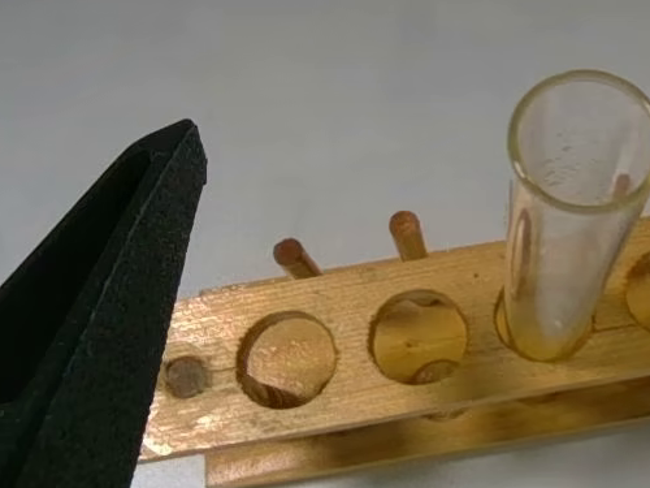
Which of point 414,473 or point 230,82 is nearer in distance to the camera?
point 414,473

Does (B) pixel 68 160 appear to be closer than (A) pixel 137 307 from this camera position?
No

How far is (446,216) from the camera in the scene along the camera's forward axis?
0.296m

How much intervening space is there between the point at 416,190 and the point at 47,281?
0.721 feet

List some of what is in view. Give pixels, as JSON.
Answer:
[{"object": "yellow-tinged test tube", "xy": [568, 219]}]

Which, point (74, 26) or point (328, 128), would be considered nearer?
point (328, 128)

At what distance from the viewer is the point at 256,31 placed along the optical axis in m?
0.343

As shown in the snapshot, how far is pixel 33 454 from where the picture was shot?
3.02 inches

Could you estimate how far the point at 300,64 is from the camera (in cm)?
33.4

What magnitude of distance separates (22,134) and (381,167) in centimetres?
14.3

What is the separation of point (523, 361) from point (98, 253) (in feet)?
0.382

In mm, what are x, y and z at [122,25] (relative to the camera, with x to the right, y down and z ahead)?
(-82, -91, 359)

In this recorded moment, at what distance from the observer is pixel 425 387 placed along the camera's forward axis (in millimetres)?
190

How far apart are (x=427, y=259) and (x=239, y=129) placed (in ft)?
0.485

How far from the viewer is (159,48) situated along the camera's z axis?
1.150 feet

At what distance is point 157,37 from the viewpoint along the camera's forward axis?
0.353 m

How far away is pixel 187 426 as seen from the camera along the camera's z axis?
0.197 meters

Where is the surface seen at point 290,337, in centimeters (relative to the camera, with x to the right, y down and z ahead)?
(-0.7, 2.2, 20.4)
